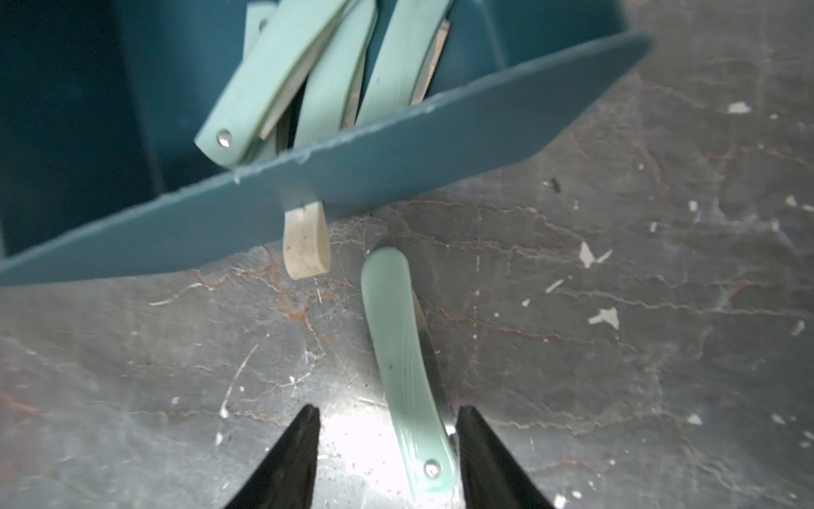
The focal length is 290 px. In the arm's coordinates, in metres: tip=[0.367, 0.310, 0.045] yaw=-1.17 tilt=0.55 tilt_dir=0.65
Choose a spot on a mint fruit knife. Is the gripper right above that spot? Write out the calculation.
Mint fruit knife: at (403, 353)
Going straight down, the gripper lands at: (403, 387)
Offset right in the picture: about 0.000 m
Offset up in the picture: about 0.013 m
Picture right, in the arm's axes = (cos(yaw), sin(yaw)) = (cos(-1.17), sin(-1.17)) = (0.390, -0.921)
Picture up, in the arm's axes = (-sin(yaw), cos(yaw)) = (0.921, 0.390)
Move = offset right * picture right + offset up * picture up = 0.000 * (0.390, -0.921) + 0.013 * (0.921, 0.390) = (0.012, 0.005) m
Goal = tip + move = (0.367, 0.310) + (0.012, 0.005) = (0.379, 0.315) m
Length of the move = sqrt(0.012^2 + 0.005^2) = 0.013 m
Lined up (within 0.02 m)? 0.013 < 0.02, so yes
